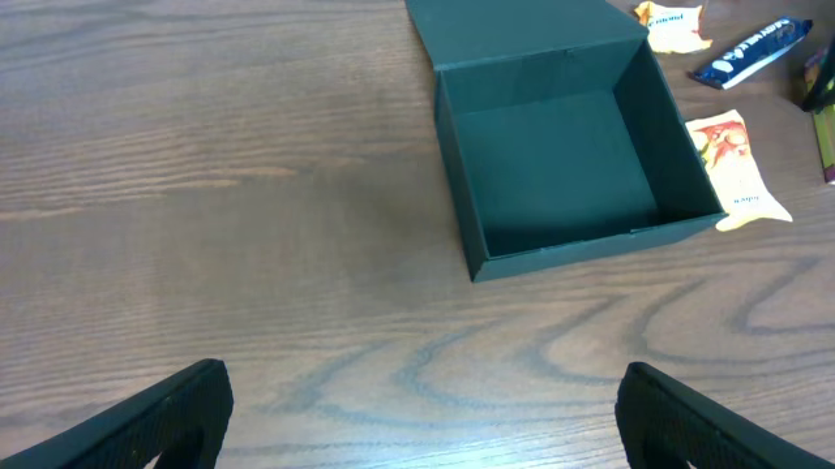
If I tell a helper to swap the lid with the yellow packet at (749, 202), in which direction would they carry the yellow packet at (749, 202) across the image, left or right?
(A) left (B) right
A

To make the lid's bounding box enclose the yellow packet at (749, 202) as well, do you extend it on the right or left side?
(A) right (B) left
A

